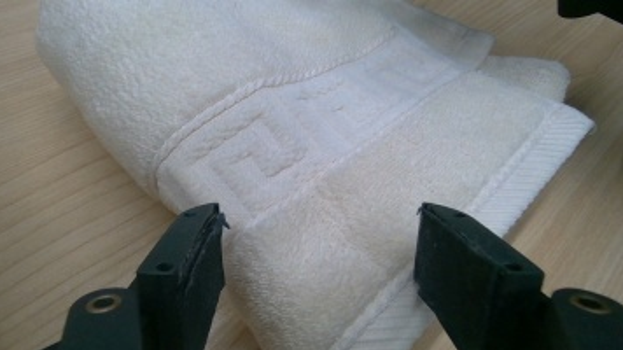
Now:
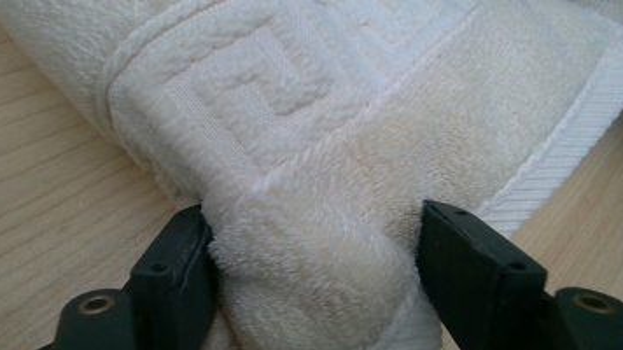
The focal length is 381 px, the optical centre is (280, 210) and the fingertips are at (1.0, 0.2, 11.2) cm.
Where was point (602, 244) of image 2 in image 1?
[563, 270]
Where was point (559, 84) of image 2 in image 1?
[503, 135]
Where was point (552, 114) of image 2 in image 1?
[500, 154]
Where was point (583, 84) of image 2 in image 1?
[526, 136]
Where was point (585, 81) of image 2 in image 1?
[528, 134]
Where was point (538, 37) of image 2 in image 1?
[484, 112]
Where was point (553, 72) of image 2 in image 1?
[498, 128]
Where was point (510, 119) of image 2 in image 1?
[463, 159]
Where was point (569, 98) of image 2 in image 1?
[515, 144]
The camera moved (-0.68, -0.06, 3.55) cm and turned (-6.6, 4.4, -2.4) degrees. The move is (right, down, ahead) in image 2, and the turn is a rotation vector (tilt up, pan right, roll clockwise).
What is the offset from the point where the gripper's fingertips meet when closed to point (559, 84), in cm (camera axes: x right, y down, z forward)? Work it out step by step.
Same point in image 1: (503, 135)
Lens distortion: small
Without the rotation = (503, 135) rotated by (6.6, -4.4, 2.4) degrees = (475, 101)
Disparity in x = 475 − 559 = -84 px
Pixels from centre = 475 − 280 = 195 px
Depth = (focal length × move right − pixels from centre × move ahead) / disparity = (381 × (-0.68) − 195 × 3.55) / (-84) = (-259.08 − 692.25) / (-84) = -951.33 / (-84) = 11.3 cm
Right of the camera = (x − centre x) × depth / focal length = (559 − 280) × 11.3 / 381 = 8.3 cm
Down from the camera = (y − centre y) × depth / focal length = (84 − 210) × 11.3 / 381 = -3.7 cm
From the fingertips = (right, down, depth) − fingertips = (8.3, -3.7, 11.3) − (1.0, 0.2, 11.2) = (7.3, -3.9, 0.1) cm
Between the fingers? no
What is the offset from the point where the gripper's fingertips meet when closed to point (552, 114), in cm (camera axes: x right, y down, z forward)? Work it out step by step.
Same point in image 1: (500, 154)
Lens distortion: small
Without the rotation = (500, 154) rotated by (6.6, -4.4, 2.4) degrees = (470, 120)
Disparity in x = 470 − 552 = -82 px
Pixels from centre = 470 − 280 = 190 px
Depth = (focal length × move right − pixels from centre × move ahead) / disparity = (381 × (-0.68) − 190 × 3.55) / (-82) = (-259.08 − 674.5) / (-82) = -933.58 / (-82) = 11.4 cm
Right of the camera = (x − centre x) × depth / focal length = (552 − 280) × 11.4 / 381 = 8.1 cm
Down from the camera = (y − centre y) × depth / focal length = (114 − 210) × 11.4 / 381 = -2.9 cm
From the fingertips = (right, down, depth) − fingertips = (8.1, -2.9, 11.4) − (1.0, 0.2, 11.2) = (7.1, -3.1, 0.2) cm
Between the fingers? no
